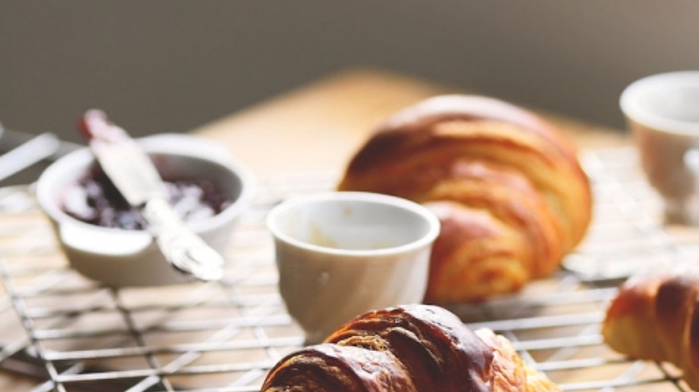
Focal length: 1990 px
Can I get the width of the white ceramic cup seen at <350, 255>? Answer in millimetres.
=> About 70 millimetres.
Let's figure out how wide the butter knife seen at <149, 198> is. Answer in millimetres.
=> Close to 17 millimetres.
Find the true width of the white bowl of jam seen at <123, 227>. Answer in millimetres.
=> About 93 millimetres across.
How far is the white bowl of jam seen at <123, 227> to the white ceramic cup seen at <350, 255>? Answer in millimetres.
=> Straight line: 129 millimetres.
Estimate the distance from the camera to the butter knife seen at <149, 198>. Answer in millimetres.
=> Looks like 901 millimetres.
